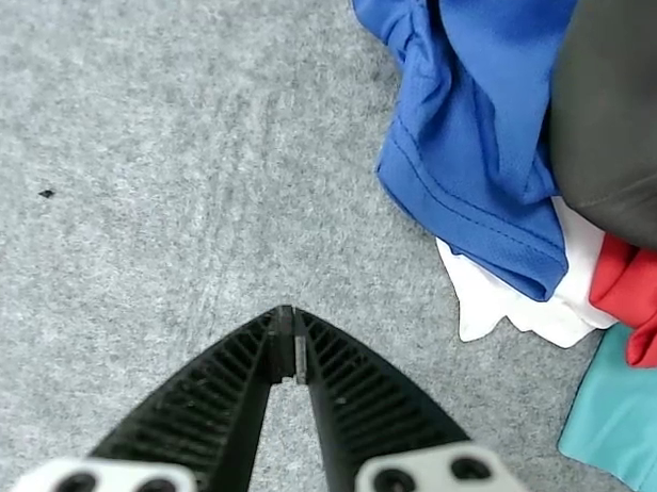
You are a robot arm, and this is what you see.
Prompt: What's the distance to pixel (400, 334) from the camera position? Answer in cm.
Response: 22.8 cm

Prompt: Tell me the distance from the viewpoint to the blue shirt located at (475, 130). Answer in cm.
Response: 16.8 cm

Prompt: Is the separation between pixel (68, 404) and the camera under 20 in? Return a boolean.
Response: true

